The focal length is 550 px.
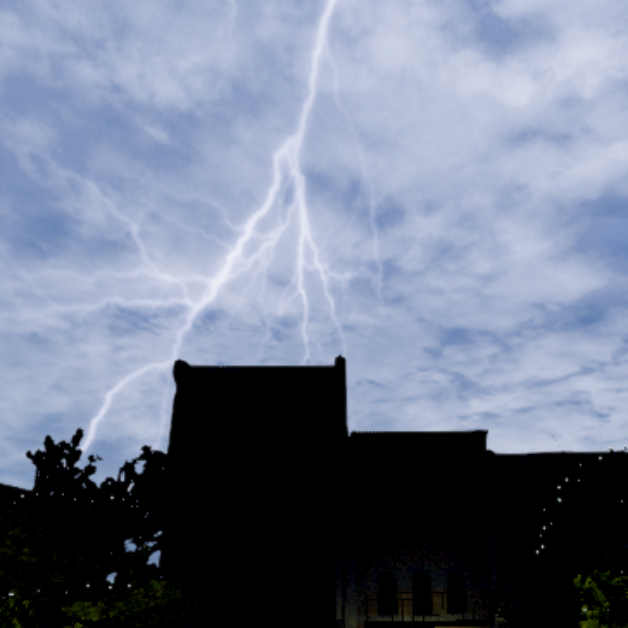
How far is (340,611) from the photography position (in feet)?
47.1

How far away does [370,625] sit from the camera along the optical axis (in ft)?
43.2

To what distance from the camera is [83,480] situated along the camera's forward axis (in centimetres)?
1253

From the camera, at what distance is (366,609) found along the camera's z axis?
43.9ft

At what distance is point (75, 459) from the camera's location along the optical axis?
12.6 m
